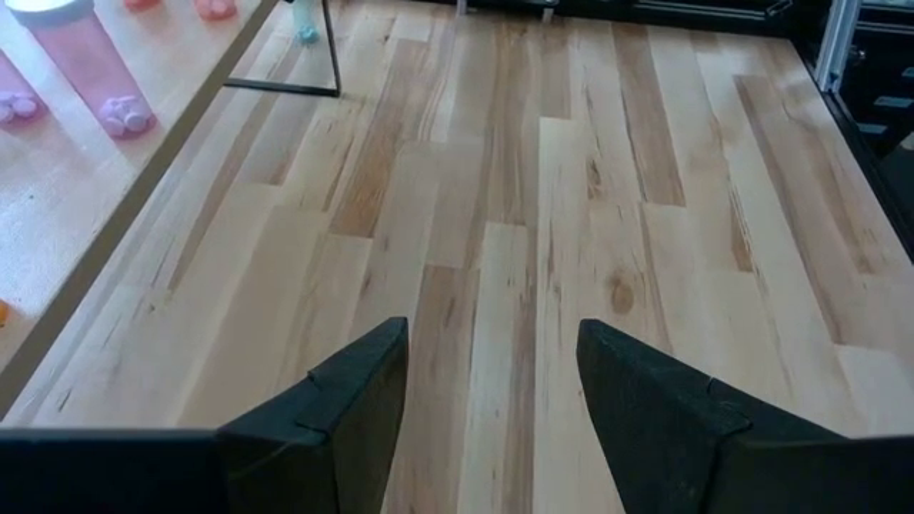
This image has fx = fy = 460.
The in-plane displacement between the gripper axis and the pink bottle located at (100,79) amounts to 17cm left and 6cm up.
